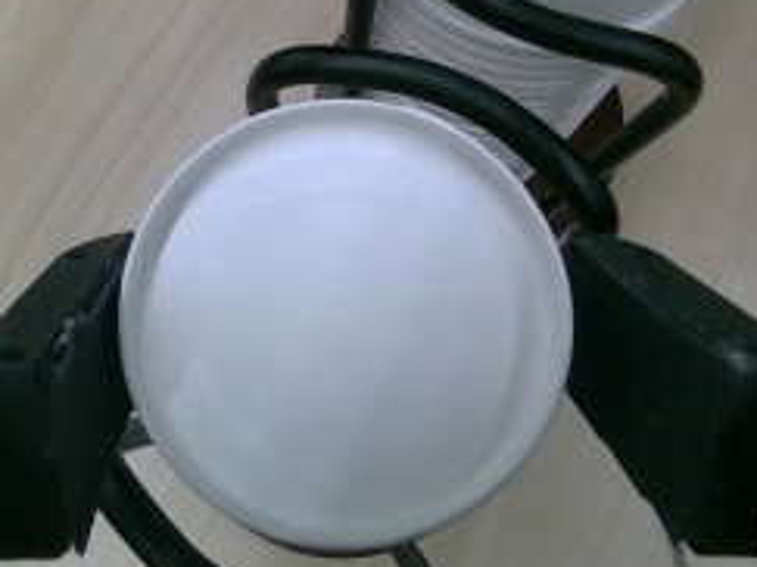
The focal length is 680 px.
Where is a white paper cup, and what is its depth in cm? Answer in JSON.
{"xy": [347, 294], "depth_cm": 8.0}
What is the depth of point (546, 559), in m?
0.207
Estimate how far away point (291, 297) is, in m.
0.080
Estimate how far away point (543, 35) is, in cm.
11.3
